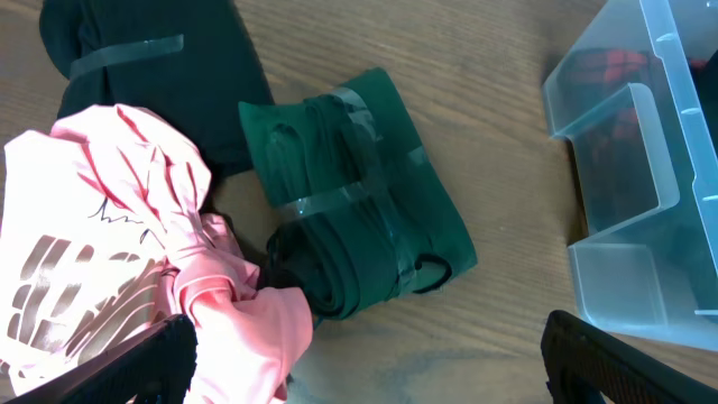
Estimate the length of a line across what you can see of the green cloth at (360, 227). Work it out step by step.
Physical size ~ 14.6 cm
Edge pixels: (327, 96), (379, 301)
Apparent size = sqrt((379 - 327)**2 + (301 - 96)**2) = 211 px
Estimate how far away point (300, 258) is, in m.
0.235
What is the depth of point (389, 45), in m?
0.346
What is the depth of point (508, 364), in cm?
27.6
